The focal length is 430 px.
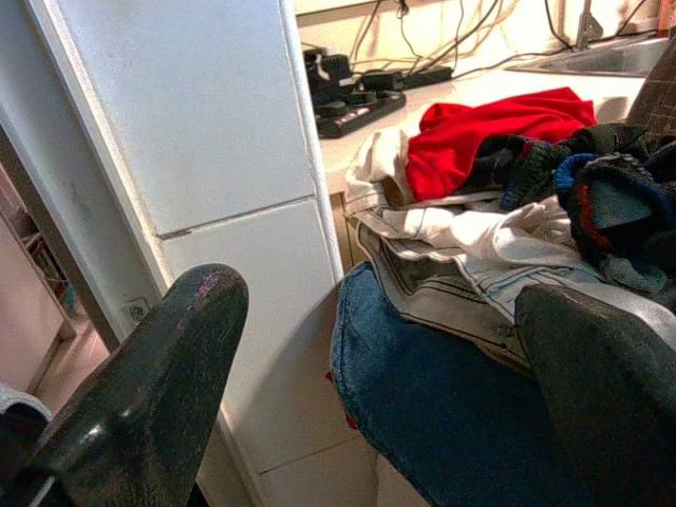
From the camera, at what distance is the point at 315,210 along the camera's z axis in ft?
1.10

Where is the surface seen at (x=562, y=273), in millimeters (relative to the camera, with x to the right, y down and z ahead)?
(120, 11, 233)

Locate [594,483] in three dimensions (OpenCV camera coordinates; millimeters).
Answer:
(43, 39, 72)

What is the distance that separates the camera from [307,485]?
1.539ft

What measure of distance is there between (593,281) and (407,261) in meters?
0.13

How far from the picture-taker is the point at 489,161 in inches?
13.69

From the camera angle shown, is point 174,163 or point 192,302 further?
point 174,163

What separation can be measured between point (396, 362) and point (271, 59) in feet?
0.69

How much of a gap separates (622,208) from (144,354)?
0.758 feet

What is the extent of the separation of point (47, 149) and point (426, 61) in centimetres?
95.4

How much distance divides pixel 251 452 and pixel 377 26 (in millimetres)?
898

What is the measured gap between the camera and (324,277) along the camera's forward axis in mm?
360

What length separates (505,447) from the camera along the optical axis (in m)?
0.23

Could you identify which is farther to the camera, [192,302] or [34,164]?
[34,164]

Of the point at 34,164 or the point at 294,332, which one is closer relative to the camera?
the point at 34,164

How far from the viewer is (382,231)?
344 mm

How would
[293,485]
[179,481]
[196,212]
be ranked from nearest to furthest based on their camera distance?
[179,481], [196,212], [293,485]

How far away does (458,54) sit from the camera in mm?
1031

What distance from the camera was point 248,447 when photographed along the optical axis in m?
0.41

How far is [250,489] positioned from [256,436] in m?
0.07

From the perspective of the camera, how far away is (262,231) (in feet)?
1.06

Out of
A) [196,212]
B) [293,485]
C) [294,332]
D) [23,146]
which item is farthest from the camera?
[293,485]

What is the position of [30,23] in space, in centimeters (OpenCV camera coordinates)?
(-15.7, -11.6, 21.6)
